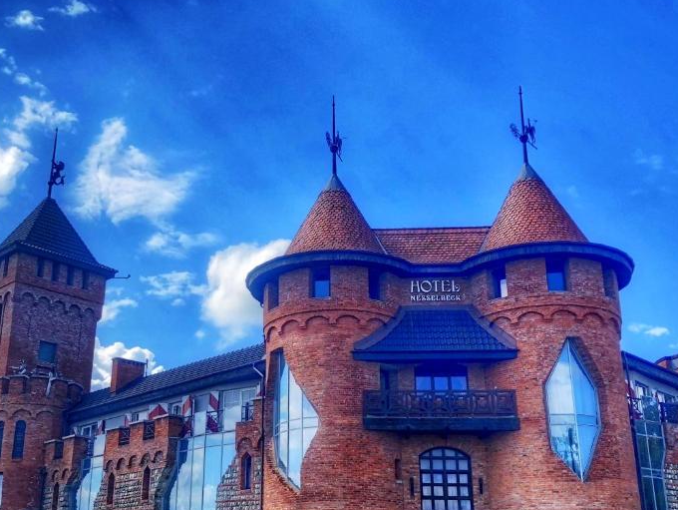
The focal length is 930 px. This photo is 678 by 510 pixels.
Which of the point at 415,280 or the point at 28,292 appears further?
the point at 28,292

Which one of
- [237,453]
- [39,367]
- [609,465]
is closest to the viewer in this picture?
[609,465]

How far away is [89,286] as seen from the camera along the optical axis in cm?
4816

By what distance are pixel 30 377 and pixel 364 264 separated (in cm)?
1991

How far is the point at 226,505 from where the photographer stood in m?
32.4

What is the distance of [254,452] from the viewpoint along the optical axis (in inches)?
1259

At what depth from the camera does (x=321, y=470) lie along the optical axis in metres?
27.8

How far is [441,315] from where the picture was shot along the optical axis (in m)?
30.6

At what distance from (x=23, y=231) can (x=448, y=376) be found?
27.6m

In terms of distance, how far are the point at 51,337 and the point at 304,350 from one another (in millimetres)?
20963

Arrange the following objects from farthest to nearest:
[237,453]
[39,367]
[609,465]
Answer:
[39,367]
[237,453]
[609,465]

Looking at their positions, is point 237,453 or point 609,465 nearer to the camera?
point 609,465

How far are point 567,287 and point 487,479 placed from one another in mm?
6372

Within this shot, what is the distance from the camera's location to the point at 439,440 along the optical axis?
28.6 m

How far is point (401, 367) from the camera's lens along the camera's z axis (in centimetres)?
2974

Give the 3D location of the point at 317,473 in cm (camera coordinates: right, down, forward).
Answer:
(-64, 655, 2783)

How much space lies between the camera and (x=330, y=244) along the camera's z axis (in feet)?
102

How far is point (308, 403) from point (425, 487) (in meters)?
4.37

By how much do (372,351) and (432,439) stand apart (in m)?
3.24

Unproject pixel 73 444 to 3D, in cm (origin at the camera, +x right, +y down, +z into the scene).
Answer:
(-1155, 823, 3983)

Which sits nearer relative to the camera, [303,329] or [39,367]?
[303,329]

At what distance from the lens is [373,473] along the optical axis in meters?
27.8

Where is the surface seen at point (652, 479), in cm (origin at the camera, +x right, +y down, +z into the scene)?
(1003, 720, 3025)
